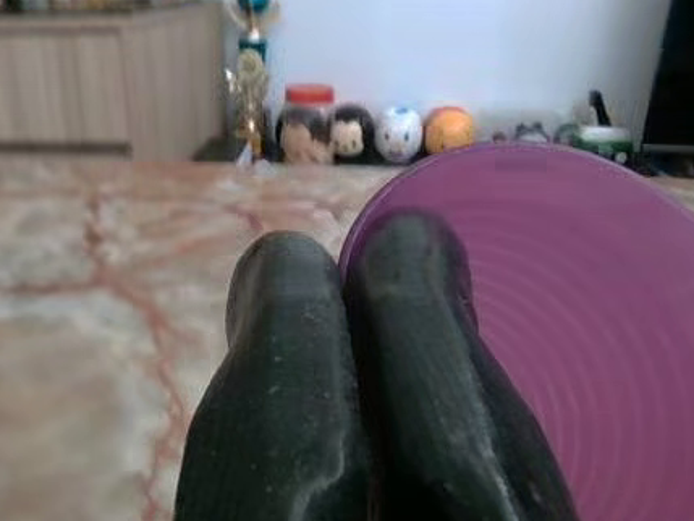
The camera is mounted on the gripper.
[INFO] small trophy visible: yes
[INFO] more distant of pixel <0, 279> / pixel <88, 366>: pixel <0, 279>
